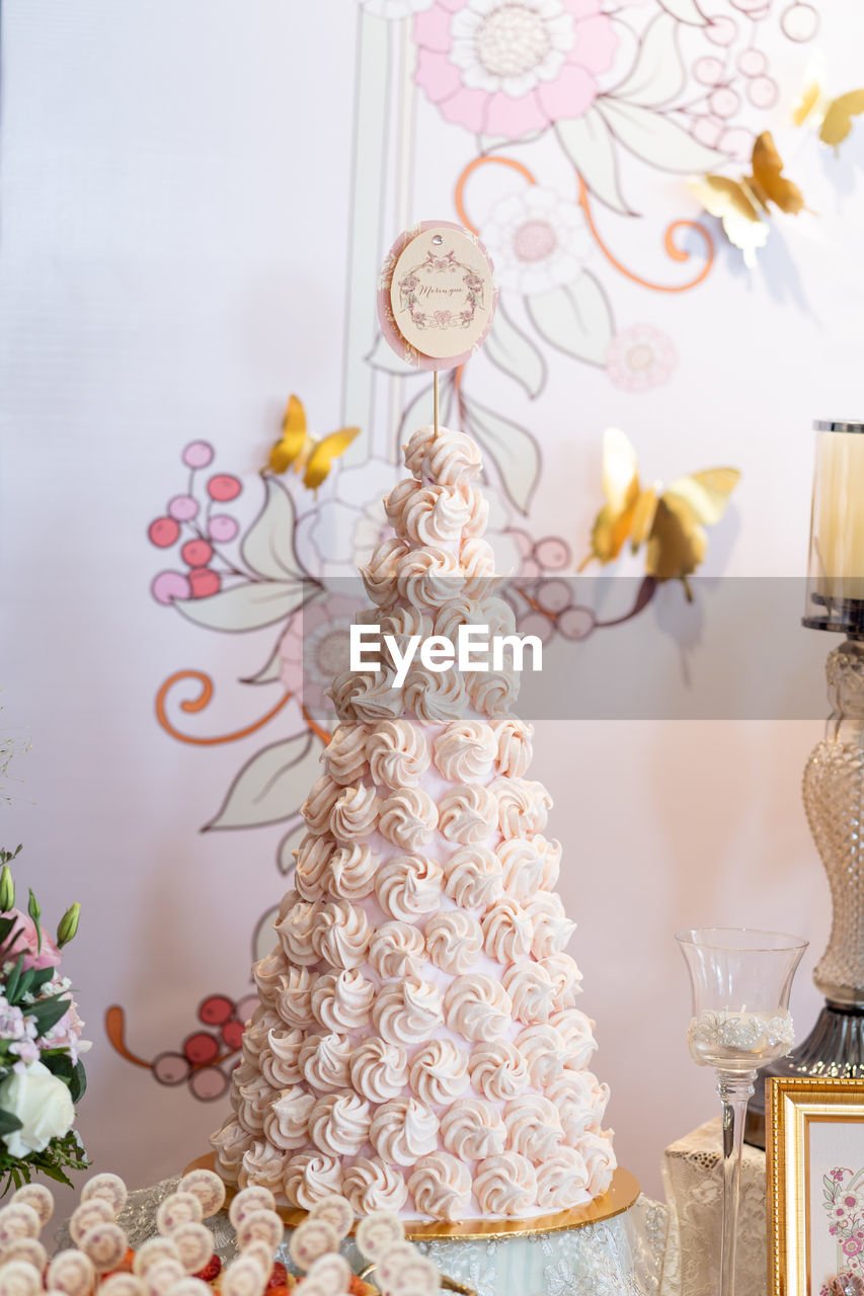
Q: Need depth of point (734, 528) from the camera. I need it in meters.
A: About 1.476 m.
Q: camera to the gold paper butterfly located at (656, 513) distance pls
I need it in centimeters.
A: About 147.0 cm.
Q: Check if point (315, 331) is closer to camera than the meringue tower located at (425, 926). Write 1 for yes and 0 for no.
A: 0
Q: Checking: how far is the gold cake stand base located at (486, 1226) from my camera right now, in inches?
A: About 41.2 in.
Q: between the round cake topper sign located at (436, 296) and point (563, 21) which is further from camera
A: Point (563, 21).
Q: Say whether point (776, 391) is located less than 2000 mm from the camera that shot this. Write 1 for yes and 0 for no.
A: 1
